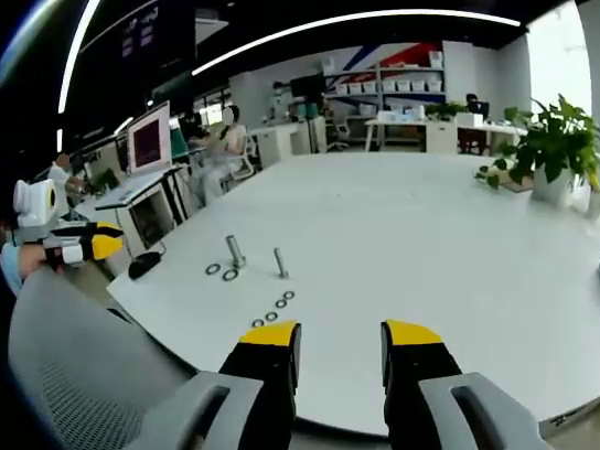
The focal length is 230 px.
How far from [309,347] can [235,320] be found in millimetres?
130

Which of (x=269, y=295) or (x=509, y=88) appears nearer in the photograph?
(x=269, y=295)

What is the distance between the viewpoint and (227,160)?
2282 millimetres

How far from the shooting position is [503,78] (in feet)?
9.081

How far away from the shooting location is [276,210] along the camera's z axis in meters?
0.688

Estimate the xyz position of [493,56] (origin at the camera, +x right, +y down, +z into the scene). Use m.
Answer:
(4.130, -3.820, 2.776)

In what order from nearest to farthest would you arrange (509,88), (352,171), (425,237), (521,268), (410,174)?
(521,268) < (425,237) < (410,174) < (352,171) < (509,88)

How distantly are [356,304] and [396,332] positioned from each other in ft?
0.835

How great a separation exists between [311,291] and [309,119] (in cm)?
406.1

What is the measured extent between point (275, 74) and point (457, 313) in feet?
21.848

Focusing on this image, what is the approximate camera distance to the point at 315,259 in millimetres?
446

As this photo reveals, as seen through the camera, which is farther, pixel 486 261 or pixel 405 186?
pixel 405 186

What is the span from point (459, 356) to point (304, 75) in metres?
6.296

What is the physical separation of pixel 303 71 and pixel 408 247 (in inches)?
241.83

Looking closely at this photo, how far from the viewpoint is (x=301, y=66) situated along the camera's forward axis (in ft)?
16.593

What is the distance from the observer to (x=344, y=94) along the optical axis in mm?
4870

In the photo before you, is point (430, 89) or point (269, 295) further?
point (430, 89)

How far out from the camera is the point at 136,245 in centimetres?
173.1

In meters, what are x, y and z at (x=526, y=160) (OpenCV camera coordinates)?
(0.660, -0.192, 0.425)

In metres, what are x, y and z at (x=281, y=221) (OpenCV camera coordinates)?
(-0.048, -0.010, 0.618)

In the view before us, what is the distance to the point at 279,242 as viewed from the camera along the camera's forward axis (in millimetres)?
524

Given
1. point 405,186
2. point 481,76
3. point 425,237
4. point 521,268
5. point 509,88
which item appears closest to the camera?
point 521,268

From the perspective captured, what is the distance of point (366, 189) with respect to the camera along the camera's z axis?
0.716 m
